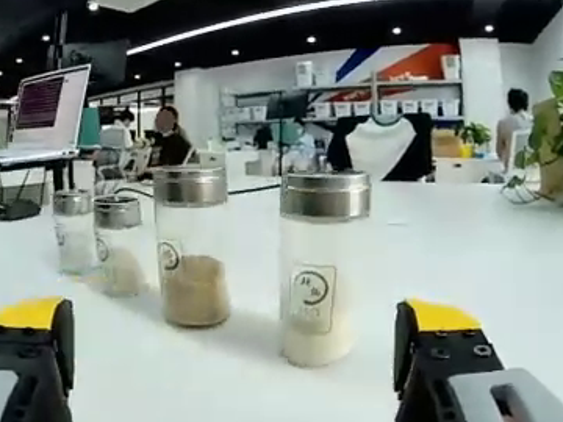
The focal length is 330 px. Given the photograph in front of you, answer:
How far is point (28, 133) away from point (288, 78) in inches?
192.98

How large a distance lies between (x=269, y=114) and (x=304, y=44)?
1.783 m

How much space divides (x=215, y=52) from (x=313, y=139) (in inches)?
90.53

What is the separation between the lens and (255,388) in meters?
0.172

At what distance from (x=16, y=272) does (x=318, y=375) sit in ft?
1.043

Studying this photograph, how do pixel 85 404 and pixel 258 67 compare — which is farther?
pixel 258 67

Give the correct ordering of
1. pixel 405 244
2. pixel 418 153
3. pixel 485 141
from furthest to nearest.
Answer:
pixel 485 141
pixel 418 153
pixel 405 244

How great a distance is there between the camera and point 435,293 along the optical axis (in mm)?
284

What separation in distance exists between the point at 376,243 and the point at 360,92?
4865mm

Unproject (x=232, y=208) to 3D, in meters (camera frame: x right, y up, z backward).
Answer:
(-0.102, 0.004, -0.681)

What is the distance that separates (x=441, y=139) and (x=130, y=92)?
4.887 metres

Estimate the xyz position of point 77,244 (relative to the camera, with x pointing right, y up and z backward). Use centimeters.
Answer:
(-20.5, -4.2, -29.1)

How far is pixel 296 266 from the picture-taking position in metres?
0.182

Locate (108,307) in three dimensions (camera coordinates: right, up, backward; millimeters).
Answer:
(-142, -87, -246)

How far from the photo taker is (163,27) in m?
4.191

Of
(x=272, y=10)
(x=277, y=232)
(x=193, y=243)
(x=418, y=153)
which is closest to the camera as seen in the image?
(x=193, y=243)

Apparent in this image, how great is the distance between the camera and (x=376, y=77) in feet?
15.242

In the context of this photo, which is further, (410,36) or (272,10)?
(410,36)

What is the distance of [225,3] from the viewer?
372.8 cm

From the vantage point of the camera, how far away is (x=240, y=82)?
17.360ft

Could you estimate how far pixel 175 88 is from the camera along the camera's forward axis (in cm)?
518.1

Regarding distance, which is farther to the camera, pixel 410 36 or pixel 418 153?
pixel 410 36

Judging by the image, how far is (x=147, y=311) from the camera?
9.84 inches
